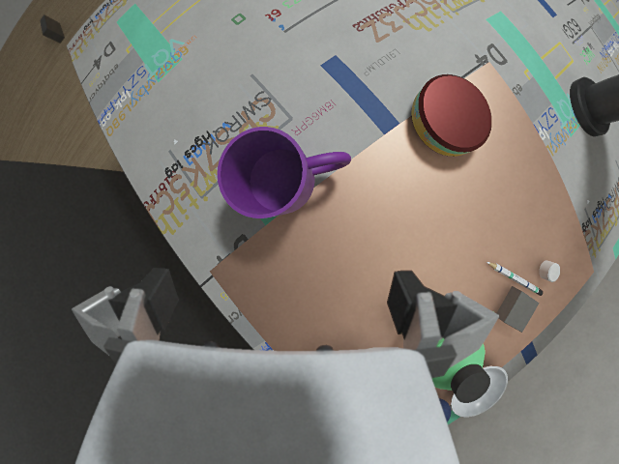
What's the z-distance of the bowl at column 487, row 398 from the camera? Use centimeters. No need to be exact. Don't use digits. Twenty-eight centimetres.
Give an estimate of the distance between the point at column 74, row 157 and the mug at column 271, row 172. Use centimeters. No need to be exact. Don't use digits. One hundred seventy-eight centimetres.
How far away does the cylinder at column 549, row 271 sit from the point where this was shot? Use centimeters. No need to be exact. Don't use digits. Twenty-four centimetres.
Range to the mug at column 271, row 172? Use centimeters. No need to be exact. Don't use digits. Twenty-eight centimetres.
